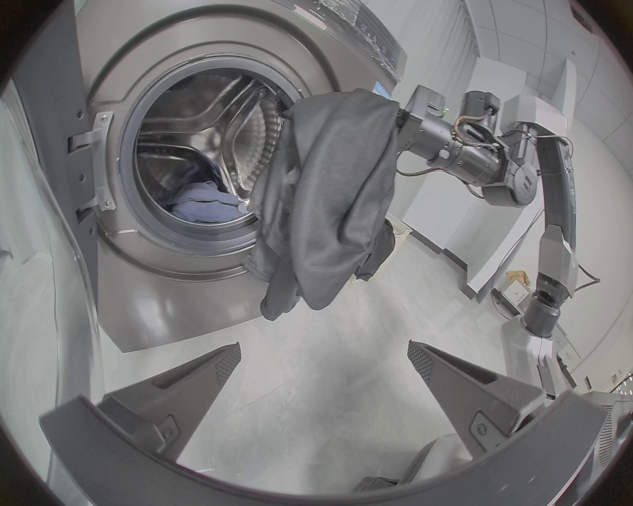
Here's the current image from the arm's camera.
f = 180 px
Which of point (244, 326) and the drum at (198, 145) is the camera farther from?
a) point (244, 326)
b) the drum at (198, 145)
a
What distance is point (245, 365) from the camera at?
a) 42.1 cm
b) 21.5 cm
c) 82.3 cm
a
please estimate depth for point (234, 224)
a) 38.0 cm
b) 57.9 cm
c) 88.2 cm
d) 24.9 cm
a
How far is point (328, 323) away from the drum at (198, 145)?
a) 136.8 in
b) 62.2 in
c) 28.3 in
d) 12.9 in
c
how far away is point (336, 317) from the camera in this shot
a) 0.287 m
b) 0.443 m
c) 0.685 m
c
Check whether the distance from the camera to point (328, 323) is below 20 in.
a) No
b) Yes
a
